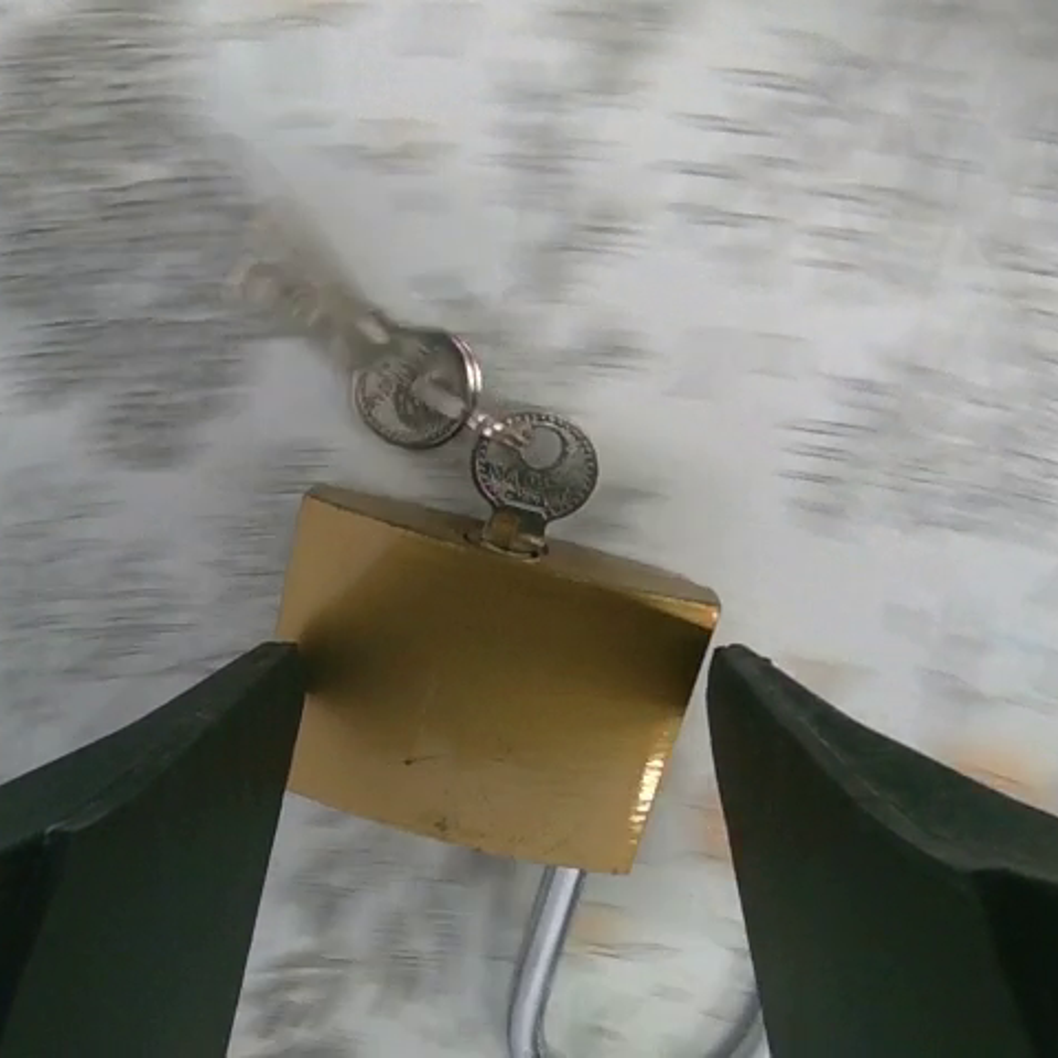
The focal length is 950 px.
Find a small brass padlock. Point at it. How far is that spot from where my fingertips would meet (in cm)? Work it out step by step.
Where the fingertips would meet: at (504, 658), depth ≈ 14.9 cm
Small brass padlock: at (503, 649), depth ≈ 14.5 cm
Forward = object depth − fingertip depth = 14.5 − 14.9 = -0.4 cm
Right of the fingertips ≈ 0.0 cm
Down from the fingertips ≈ -0.2 cm
Total distance = √(forward² + right² + down²) = √((-0.4)² + 0.0² + (-0.2)²) = 0.4 cm
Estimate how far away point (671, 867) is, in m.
0.17
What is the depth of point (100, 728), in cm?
17.1
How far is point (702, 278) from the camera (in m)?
0.15
